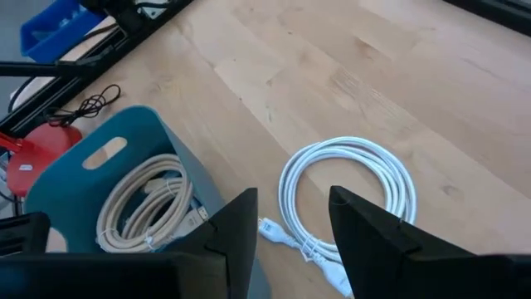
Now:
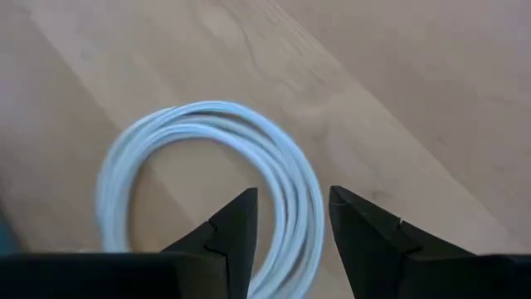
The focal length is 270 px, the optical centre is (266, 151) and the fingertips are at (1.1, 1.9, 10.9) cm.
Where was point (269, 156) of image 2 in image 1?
[380, 165]
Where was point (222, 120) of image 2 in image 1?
[351, 147]
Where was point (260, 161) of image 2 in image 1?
[374, 168]
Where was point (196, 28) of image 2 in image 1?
[331, 103]
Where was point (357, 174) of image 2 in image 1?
[434, 176]
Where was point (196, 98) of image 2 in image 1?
[334, 137]
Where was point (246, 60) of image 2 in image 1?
[361, 118]
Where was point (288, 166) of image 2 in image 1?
[391, 170]
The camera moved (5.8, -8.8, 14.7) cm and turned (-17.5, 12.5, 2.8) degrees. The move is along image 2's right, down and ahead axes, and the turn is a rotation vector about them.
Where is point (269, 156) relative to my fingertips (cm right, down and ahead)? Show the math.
In image 1: (380, 165)
Lens distortion: small
Without the rotation = (380, 165) rotated by (17.5, -12.5, -2.8) degrees = (316, 78)
Shift in y = 78 − 156 = -78 px
Pixels from centre = 78 − 151 = -73 px
Depth = (focal length × move down − pixels from centre × move ahead) / shift = (270 × (-8.8) − (-73) × 14.7) / (-78) = (-2376 − (-1073.1)) / (-78) = -1302.9 / (-78) = 16.7 cm
Right of the camera = (x − centre x) × depth / focal length = (269 − 266) × 16.7 / 270 = 0.2 cm
Down from the camera = (y − centre y) × depth / focal length = (156 − 151) × 16.7 / 270 = 0.3 cm
From the fingertips = (right, down, depth) − fingertips = (0.2, 0.3, 16.7) − (1.1, 1.9, 10.9) = (-0.9, -1.6, 5.8) cm
Between the fingers? no
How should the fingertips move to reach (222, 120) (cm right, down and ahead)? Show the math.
In image 1: (351, 147)
Lens distortion: small
Without the rotation = (351, 147) rotated by (17.5, -12.5, -2.8) degrees = (290, 60)
Shift in x = 290 − 222 = 68 px
Pixels from centre = 290 − 266 = 24 px
Depth = (focal length × move right − pixels from centre × move ahead) / shift = (270 × 5.8 − 24 × 14.7) / 68 = (1566 − 352.8) / 68 = 1213.2 / 68 = 17.8 cm
Right of the camera = (x − centre x) × depth / focal length = (222 − 266) × 17.8 / 270 = -2.9 cm
Down from the camera = (y − centre y) × depth / focal length = (120 − 151) × 17.8 / 270 = -2.0 cm
From the fingertips = (right, down, depth) − fingertips = (-2.9, -2.0, 17.8) − (1.1, 1.9, 10.9) = (-4.0, -3.9, 6.9) cm
Between the fingers? no
